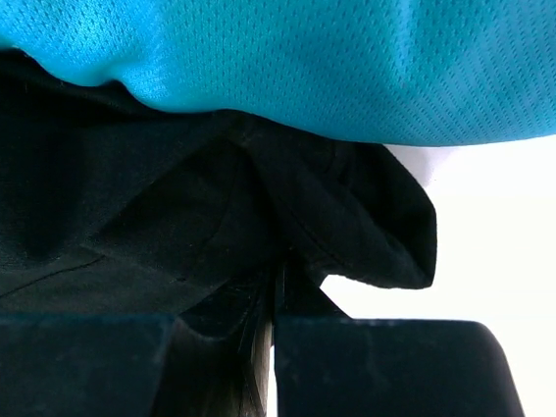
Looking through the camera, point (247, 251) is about 12 cm away.
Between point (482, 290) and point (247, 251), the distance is 11 cm.
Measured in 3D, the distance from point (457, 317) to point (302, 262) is 10 cm.
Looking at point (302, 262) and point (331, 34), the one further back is point (302, 262).
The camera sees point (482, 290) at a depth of 17 cm.
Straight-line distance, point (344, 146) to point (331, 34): 5 cm.
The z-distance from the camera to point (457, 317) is 18 cm.
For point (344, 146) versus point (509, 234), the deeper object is point (509, 234).
